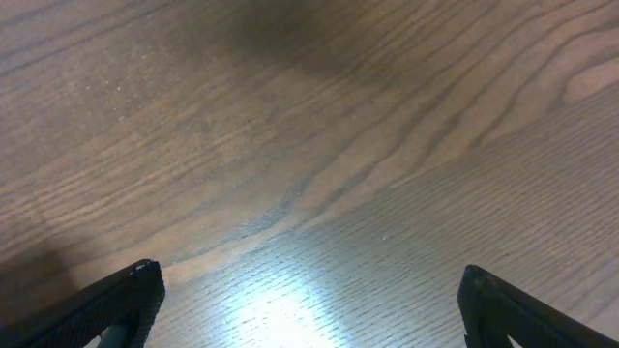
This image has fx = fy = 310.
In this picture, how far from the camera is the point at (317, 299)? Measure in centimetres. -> The point at (317, 299) sits about 24.0 centimetres away.
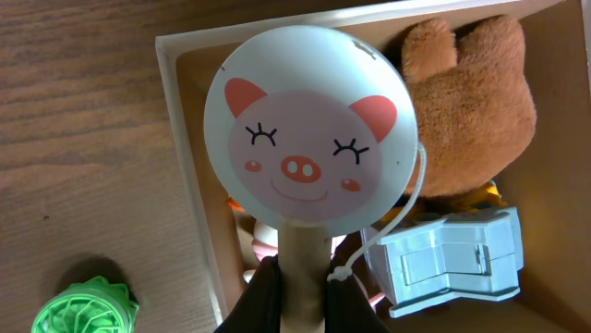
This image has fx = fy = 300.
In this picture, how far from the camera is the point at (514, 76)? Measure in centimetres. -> The point at (514, 76) sits about 13.7 centimetres away.
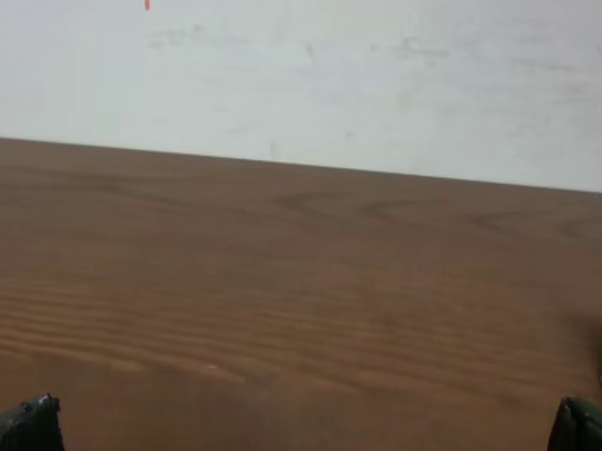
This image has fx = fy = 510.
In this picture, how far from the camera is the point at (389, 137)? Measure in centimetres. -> The point at (389, 137) sits about 60.4 centimetres away.
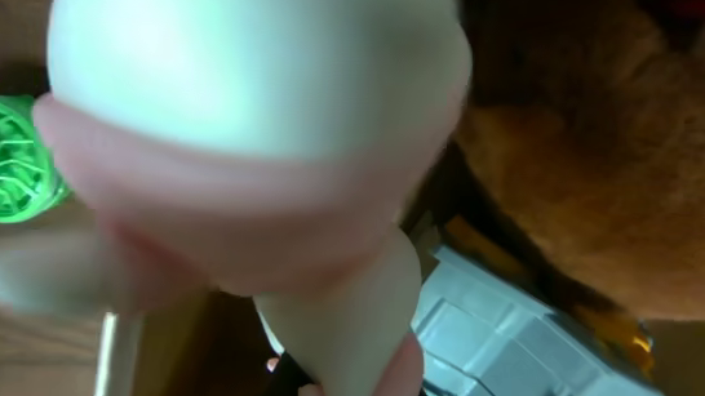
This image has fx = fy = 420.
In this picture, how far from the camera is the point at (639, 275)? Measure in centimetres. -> The point at (639, 275) sits about 11.1 centimetres away.
